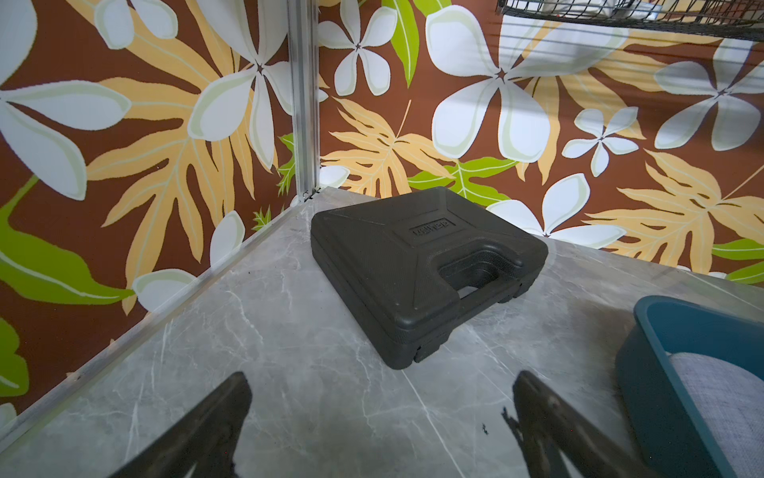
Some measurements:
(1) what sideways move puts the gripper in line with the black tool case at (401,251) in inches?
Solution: Right by 1 inch.
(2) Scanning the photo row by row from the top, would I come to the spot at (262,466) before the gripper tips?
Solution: No.
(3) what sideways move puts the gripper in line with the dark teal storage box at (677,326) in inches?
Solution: Right by 11 inches.
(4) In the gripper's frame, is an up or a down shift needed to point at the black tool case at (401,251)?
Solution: Move the gripper down.
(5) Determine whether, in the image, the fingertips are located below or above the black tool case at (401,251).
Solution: In the image, the fingertips are below the black tool case at (401,251).
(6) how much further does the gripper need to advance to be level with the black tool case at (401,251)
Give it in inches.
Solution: 7 inches.
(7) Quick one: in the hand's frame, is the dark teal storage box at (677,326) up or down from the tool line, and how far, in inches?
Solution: The gripper should go 4 inches down.
